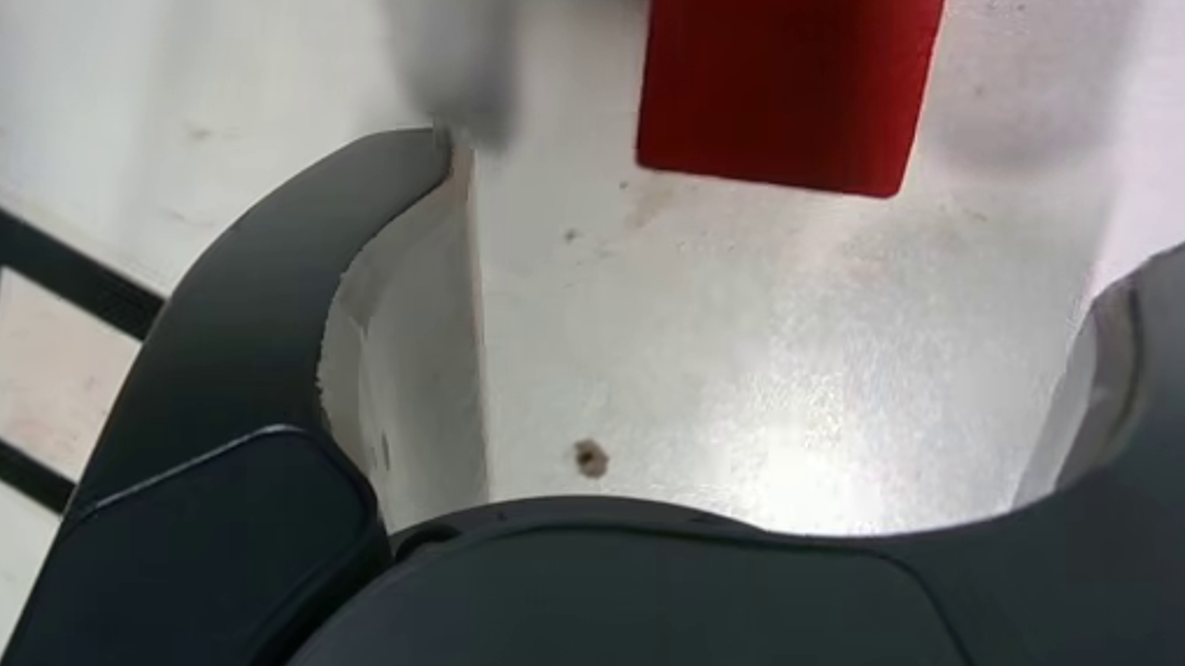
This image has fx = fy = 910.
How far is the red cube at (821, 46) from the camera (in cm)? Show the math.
Physical size ≈ 4.2 cm
Opposite edges: (650, 26), (930, 60)
Apparent size = sqrt((930 - 650)^2 + (60 - 26)^2) = 282 px
Distance from the camera = focal length * physical size / apparent size = 910 * 4.2 / 282 = 13.6 cm
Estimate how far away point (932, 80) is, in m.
0.165
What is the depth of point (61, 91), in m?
0.227
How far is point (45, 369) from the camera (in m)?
0.263
